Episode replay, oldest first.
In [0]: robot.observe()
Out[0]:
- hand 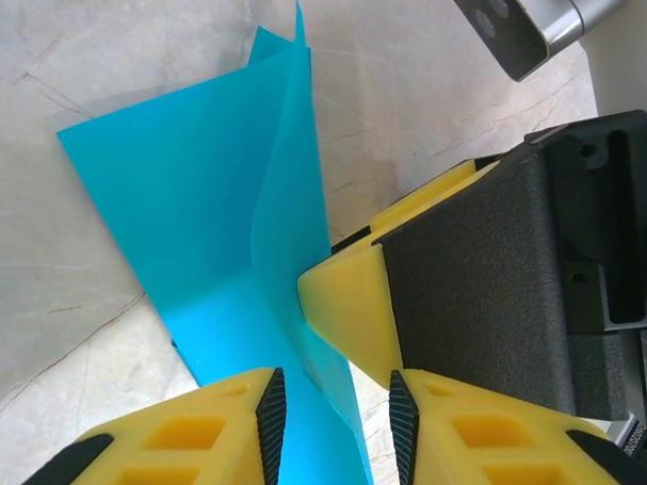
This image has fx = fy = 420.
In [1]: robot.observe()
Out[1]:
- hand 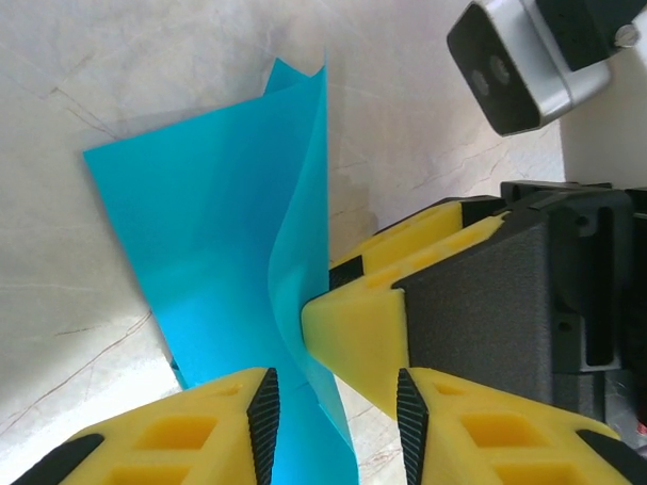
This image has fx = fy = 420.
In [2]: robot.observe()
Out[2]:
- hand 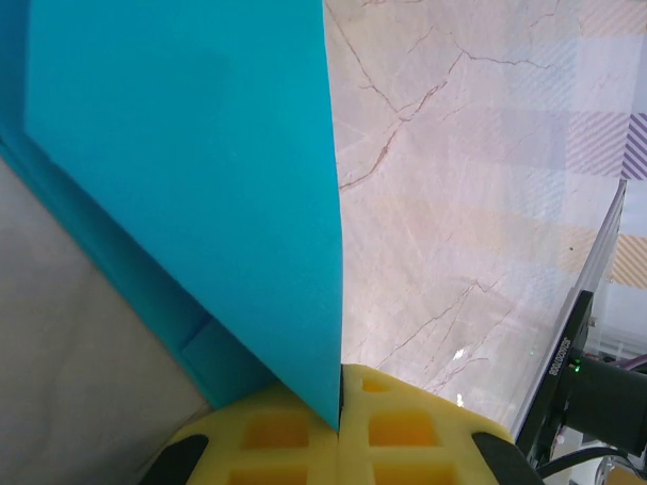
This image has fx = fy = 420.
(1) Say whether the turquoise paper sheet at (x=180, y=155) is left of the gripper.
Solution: yes
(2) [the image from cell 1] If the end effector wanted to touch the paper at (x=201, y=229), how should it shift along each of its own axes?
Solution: Should be 1.5 inches left, 0.8 inches up and 1.6 inches forward.
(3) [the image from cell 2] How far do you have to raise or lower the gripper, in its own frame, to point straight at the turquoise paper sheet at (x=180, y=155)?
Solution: Just 2.3 inches up.
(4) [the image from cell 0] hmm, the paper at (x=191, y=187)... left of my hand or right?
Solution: Left for the paper at (x=191, y=187).
